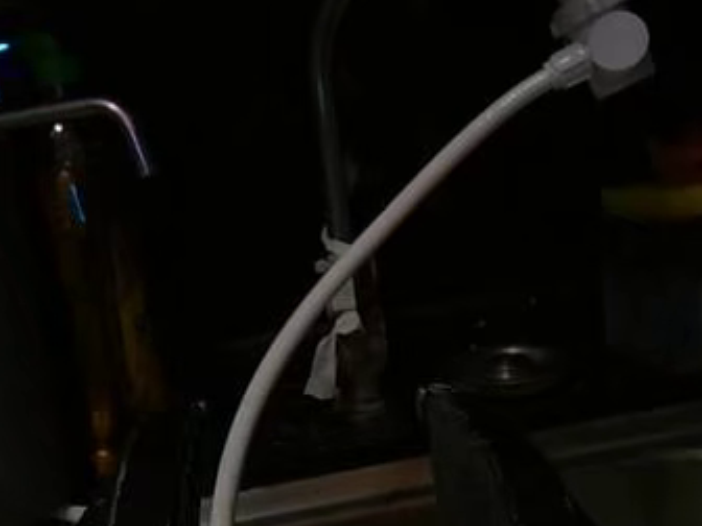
From point 11,366, how far is the faucet at 326,74? A rough figure will do.
=> 25 centimetres
Straight-line distance, point 333,518 to point 32,418? A rough figure will do.
=> 18 centimetres
Can you tell if the faucet at 326,74 is more than 30 centimetres away from the camera?
=> yes
Let me know the depth of point 11,366. A rough figure will do.
=> 45 centimetres
